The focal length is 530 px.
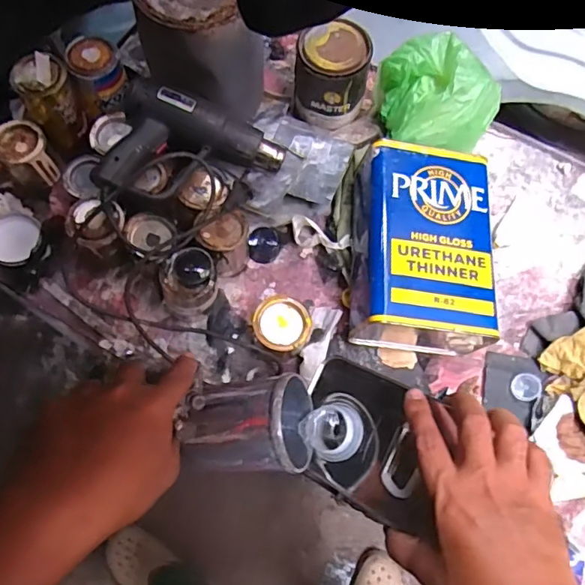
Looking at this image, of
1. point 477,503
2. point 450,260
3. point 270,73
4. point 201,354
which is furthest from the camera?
point 270,73

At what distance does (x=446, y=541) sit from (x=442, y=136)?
0.54 m

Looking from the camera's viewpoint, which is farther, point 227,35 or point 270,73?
point 270,73

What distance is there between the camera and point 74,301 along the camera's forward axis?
2.411 ft

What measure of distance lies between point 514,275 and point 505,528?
19.42 inches

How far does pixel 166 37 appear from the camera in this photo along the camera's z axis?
69.8cm

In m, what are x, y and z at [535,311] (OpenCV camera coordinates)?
(0.345, 0.027, 0.750)

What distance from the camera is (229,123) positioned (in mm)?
728

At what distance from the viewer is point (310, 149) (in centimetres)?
78.7

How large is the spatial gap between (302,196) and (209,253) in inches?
6.82

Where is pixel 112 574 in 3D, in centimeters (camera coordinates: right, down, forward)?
(-41.2, 64.8, 121.5)

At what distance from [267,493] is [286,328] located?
68.5cm

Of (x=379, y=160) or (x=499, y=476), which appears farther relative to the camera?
(x=379, y=160)

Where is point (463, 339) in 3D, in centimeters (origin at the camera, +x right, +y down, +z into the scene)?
(20.8, 5.7, 64.7)

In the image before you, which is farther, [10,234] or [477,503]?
[10,234]

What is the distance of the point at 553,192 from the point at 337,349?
0.42 meters

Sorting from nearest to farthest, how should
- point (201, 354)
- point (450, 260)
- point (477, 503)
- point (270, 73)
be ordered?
point (477, 503), point (450, 260), point (201, 354), point (270, 73)

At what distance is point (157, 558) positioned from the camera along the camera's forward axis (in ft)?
4.07

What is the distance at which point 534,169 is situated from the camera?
828 mm

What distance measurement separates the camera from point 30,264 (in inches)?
28.90

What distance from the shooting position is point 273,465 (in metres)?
0.42

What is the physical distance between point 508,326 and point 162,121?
1.809 feet

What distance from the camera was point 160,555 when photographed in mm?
1244
